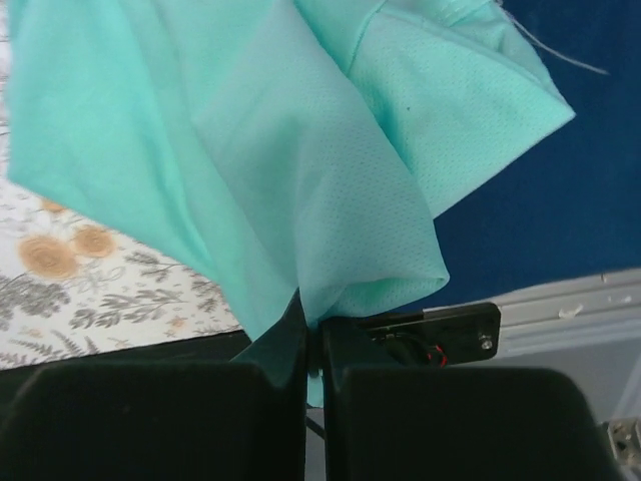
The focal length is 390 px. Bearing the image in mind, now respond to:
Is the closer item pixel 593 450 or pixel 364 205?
pixel 593 450

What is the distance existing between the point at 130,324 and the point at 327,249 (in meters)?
0.296

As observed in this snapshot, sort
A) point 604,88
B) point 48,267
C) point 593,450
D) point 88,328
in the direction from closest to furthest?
point 593,450
point 604,88
point 48,267
point 88,328

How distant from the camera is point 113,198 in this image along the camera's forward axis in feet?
0.778

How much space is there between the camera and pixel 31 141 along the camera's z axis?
0.230 metres

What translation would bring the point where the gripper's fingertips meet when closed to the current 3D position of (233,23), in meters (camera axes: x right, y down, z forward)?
(-0.038, -0.119, 0.027)

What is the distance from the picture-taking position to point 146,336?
353 millimetres

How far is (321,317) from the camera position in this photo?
10.9 cm

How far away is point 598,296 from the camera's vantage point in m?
0.349

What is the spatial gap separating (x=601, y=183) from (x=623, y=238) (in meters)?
0.050

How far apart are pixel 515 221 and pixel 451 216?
4.4 cm

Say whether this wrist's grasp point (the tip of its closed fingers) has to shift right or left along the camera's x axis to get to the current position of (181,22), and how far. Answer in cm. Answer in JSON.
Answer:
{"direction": "left", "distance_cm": 6.4}

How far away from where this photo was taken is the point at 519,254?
0.272 metres

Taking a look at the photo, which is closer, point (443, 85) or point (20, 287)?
point (443, 85)

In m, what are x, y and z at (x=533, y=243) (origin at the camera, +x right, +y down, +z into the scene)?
(0.146, -0.001, 0.269)

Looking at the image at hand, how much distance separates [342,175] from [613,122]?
212 mm

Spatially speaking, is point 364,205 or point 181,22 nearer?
point 364,205

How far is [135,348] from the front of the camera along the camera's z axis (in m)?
0.362

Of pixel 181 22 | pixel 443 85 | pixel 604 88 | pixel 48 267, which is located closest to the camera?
pixel 443 85

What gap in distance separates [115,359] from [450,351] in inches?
12.48

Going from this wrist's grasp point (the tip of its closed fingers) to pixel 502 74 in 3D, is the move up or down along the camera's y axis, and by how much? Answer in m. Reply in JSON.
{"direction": "up", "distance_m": 0.083}

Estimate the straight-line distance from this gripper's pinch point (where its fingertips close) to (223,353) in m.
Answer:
0.245

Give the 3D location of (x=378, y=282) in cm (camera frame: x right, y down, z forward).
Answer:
(1.7, 1.1, 11.9)

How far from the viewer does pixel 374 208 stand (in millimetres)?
112

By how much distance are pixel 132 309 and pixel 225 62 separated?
23.9 centimetres

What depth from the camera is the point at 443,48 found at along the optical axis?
0.149 meters

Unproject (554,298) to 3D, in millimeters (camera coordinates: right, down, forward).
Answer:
(209, 47, 349)
